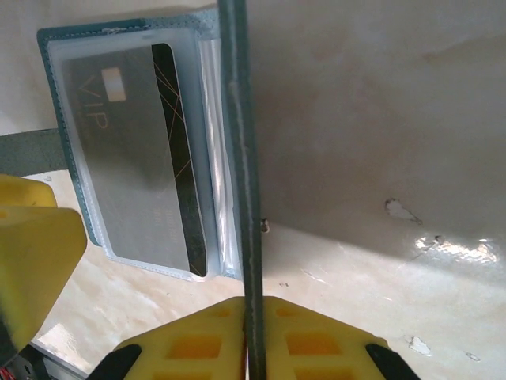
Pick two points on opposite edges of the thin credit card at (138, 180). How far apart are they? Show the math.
True span ≈ 8.7 cm
Opposite edges: (115, 51), (153, 263)
Apparent span = √((153 − 115)² + (263 − 51)²) = 215 px
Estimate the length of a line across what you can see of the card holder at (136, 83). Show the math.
True span ≈ 10.3 cm
Opposite edges: (127, 21), (153, 271)
Apparent span = √((153 − 127)² + (271 − 21)²) = 251 px
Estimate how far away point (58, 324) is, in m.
0.24
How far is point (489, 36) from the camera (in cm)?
7.4
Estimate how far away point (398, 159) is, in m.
0.09
